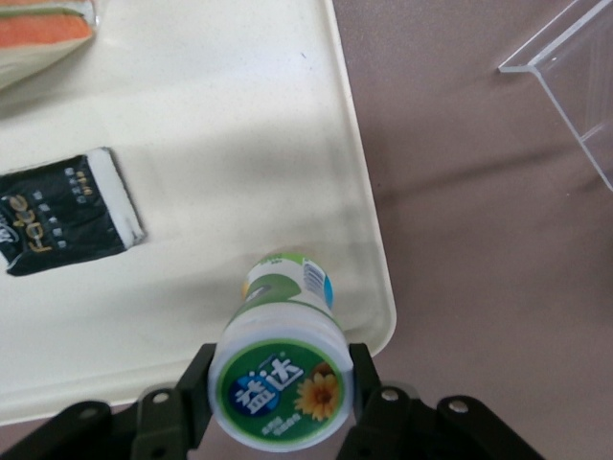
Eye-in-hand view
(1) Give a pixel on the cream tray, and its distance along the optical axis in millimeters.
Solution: 230,144, 199 millimeters
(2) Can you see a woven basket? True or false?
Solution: false
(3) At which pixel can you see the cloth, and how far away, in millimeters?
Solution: no cloth in this image
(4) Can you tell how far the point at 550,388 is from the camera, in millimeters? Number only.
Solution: 253
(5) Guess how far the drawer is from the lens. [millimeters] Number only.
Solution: not found
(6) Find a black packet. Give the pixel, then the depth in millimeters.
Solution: 63,222, 187 millimeters
